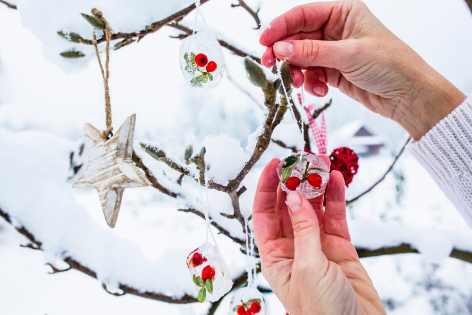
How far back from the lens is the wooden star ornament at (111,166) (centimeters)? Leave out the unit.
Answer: 27.0
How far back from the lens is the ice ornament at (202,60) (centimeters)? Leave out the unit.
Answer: 26.3
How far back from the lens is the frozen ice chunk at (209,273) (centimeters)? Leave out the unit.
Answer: 28.1
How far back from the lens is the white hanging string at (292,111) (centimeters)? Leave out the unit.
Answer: 24.8
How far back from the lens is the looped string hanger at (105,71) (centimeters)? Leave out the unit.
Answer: 28.0
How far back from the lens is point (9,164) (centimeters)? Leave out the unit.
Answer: 40.9
